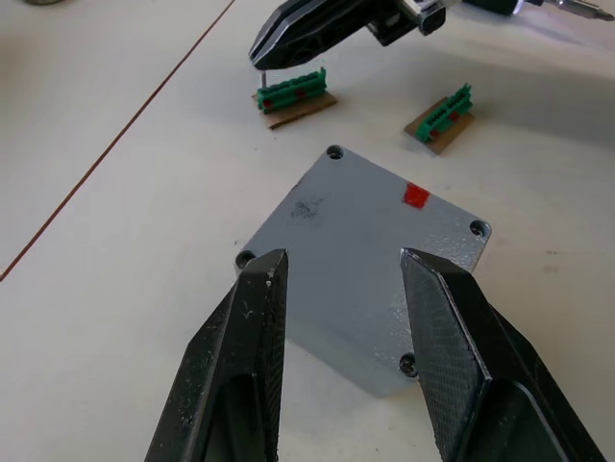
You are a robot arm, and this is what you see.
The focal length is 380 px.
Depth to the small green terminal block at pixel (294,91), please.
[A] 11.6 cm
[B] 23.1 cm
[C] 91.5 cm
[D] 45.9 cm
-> [B]
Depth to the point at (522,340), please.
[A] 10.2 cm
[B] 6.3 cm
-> [B]
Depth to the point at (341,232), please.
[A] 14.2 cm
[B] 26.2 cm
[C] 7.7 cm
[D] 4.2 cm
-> [A]
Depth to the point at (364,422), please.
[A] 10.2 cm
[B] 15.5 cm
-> [B]
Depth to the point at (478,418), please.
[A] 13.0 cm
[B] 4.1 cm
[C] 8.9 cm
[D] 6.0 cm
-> [D]
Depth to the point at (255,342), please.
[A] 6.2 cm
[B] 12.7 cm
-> [A]
